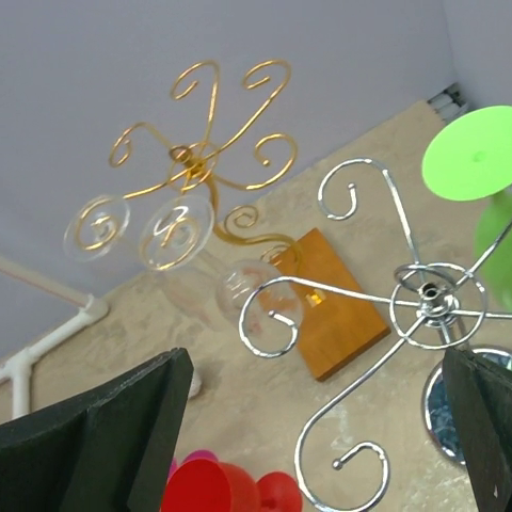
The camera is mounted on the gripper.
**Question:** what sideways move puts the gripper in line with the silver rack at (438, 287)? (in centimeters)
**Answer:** 6.7 cm right.

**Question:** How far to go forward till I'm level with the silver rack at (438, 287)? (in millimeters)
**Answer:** 87 mm.

